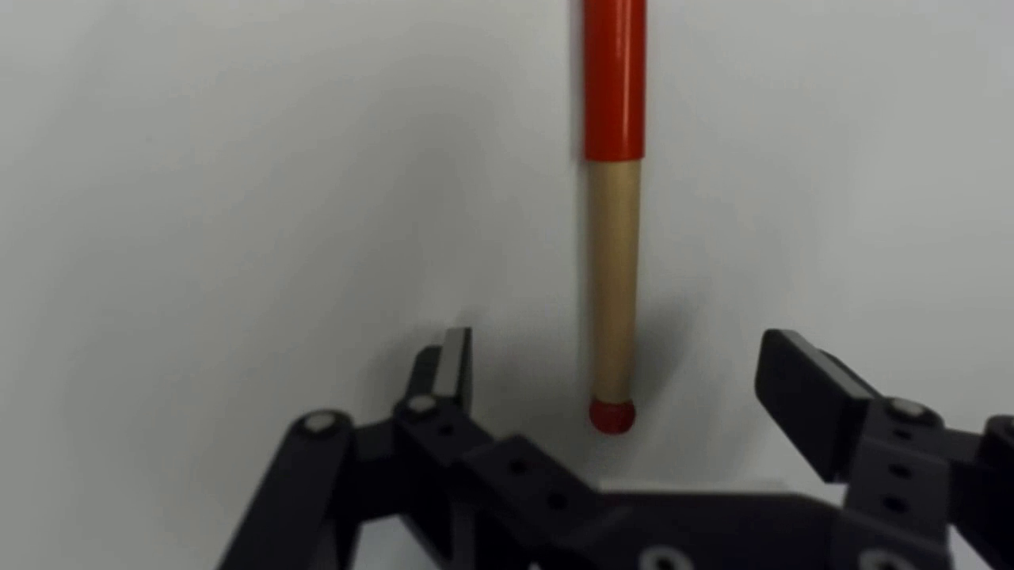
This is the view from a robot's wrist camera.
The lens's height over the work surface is 15.9 cm.
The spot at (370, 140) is 0.0 cm above the work surface.
